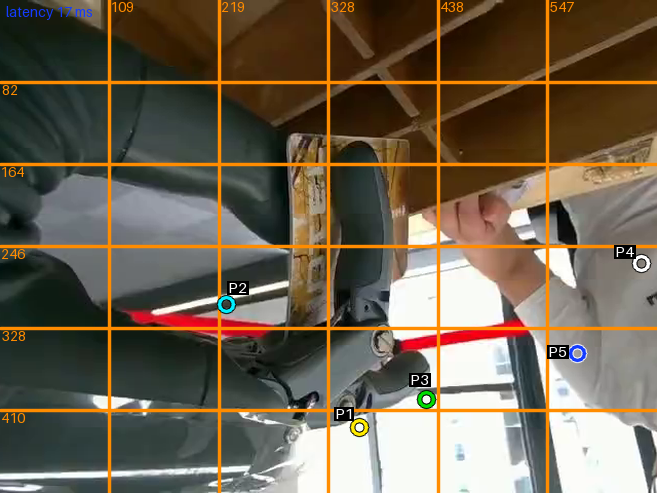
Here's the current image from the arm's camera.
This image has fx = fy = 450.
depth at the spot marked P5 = 731 mm.
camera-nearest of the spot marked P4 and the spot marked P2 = The spot marked P4.
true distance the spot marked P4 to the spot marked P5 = 183 mm.
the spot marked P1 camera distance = 3704 mm.
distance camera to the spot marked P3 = 3536 mm.
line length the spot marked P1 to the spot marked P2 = 1534 mm.
